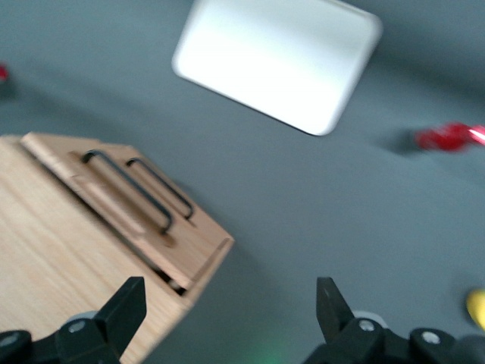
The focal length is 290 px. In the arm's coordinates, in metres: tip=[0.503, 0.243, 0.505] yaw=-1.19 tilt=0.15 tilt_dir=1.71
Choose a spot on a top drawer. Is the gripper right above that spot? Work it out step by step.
Top drawer: at (133, 221)
Spot straight below the gripper: (275, 184)
Offset right in the picture ≈ -0.165 m
Offset up in the picture ≈ -0.014 m
Picture right, in the arm's axes = (cos(yaw), sin(yaw)) = (cos(-1.19), sin(-1.19)) = (0.372, -0.928)
Picture up, in the arm's axes = (-sin(yaw), cos(yaw)) = (0.928, 0.372)
Move = offset right * picture right + offset up * picture up = -0.165 * (0.372, -0.928) + (-0.014) * (0.928, 0.372) = (-0.074, 0.148) m
Target = tip + move = (0.503, 0.243) + (-0.074, 0.148) = (0.429, 0.391) m
Distance to move = sqrt((-0.074)^2 + 0.148^2) = 0.165 m
Lined up (within 0.02 m)? 0.165 >= 0.02, so no
